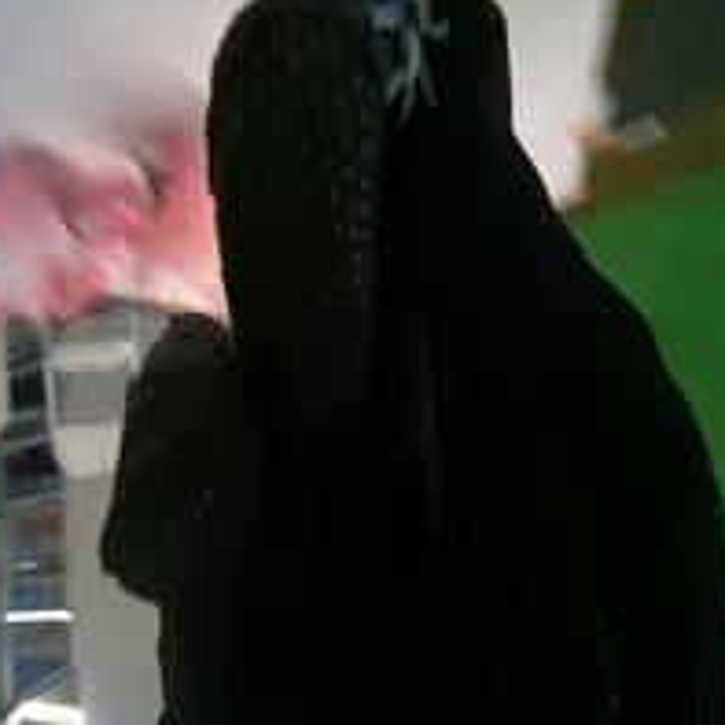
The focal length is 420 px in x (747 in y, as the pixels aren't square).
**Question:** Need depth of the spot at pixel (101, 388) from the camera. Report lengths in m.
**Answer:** Around 2.490 m.

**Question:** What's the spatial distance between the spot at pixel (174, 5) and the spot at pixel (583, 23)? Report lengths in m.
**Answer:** Around 0.143 m.

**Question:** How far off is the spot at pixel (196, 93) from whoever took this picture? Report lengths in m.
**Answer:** Around 0.149 m.

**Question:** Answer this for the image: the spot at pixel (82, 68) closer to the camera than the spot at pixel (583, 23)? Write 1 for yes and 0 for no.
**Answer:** 1

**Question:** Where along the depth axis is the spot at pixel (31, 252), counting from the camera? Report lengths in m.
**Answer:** Around 0.171 m.

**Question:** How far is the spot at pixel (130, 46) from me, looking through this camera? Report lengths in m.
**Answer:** Around 0.128 m.

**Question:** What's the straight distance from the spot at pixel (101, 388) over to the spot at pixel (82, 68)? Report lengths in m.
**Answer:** Around 2.787 m.

